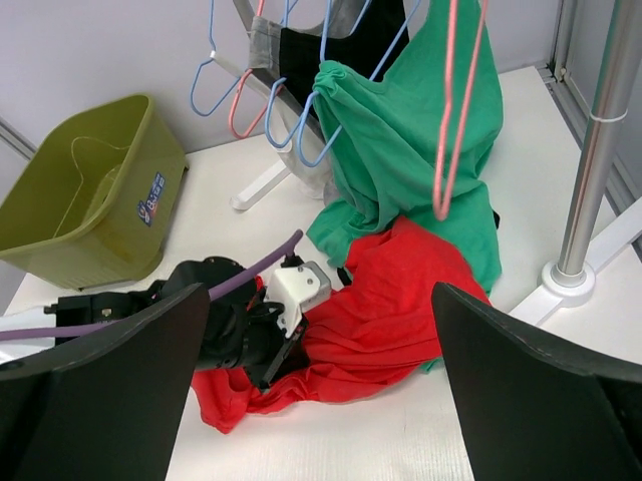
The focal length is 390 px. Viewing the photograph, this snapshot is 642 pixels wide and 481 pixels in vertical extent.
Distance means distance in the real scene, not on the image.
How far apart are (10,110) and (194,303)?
1051 millimetres

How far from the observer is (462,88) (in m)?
0.511

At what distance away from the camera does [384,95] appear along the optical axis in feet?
1.323

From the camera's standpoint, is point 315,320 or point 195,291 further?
point 315,320

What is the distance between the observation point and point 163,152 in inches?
30.62

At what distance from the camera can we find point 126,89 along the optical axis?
828mm

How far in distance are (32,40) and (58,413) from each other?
0.953 metres

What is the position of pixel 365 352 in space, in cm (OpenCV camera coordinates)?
(5.1, 12.6, 46.2)

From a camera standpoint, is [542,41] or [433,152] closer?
[433,152]

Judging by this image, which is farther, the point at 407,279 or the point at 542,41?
the point at 542,41

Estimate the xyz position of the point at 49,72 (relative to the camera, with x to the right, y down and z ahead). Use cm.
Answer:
(-56.5, -35.9, 80.2)

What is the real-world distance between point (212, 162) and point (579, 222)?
718mm

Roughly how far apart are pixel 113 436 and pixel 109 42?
34.22 inches

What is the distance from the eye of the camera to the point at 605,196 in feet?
1.754

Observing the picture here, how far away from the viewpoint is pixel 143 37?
2.414 ft

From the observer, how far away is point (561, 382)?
7.0 cm

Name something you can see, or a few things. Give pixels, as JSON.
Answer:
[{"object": "pink hanger", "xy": [443, 119]}]

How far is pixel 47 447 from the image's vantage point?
66 millimetres
